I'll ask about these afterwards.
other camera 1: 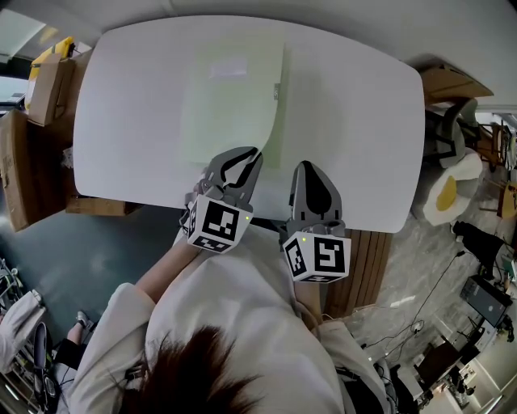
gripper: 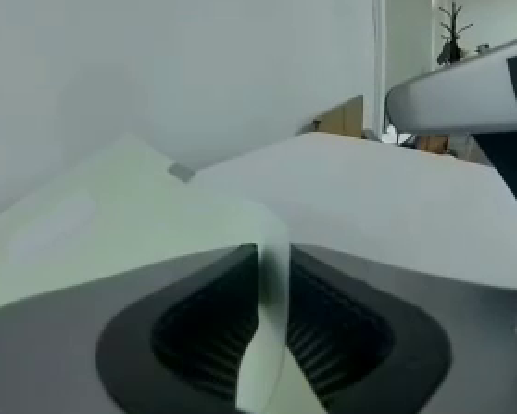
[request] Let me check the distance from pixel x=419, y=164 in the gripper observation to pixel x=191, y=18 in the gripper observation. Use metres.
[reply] 0.598 metres.
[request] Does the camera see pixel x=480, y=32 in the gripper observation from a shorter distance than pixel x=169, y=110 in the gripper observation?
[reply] No.
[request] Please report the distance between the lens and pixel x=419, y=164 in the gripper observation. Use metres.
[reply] 0.518 metres.
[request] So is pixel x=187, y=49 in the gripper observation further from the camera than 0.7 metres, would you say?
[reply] No.
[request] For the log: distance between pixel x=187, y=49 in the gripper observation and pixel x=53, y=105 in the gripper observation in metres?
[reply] 0.315 metres.
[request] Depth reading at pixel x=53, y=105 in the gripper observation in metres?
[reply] 0.408 metres.
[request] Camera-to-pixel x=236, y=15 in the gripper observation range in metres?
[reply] 0.603 metres.
